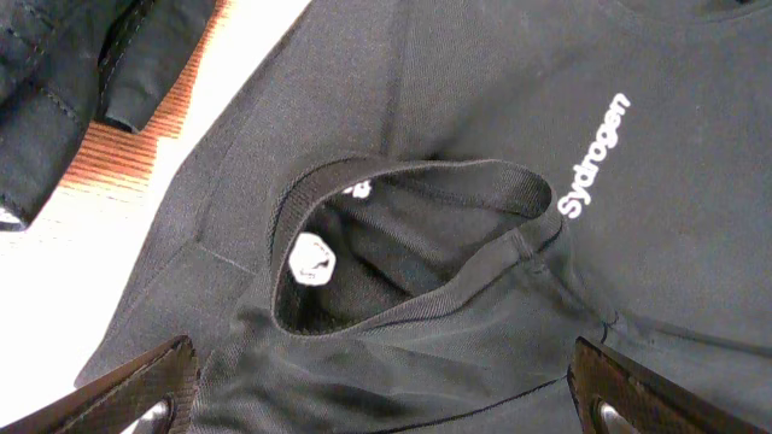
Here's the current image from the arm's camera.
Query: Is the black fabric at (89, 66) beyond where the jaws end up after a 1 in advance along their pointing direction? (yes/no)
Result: yes
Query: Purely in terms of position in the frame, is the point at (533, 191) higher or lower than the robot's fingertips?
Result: higher
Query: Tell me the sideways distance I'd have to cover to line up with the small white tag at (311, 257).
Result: 1.0 in to the left
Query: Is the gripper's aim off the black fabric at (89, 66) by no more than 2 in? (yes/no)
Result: no
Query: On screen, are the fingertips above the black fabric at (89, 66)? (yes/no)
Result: no
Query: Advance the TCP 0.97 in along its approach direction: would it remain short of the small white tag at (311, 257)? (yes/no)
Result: yes
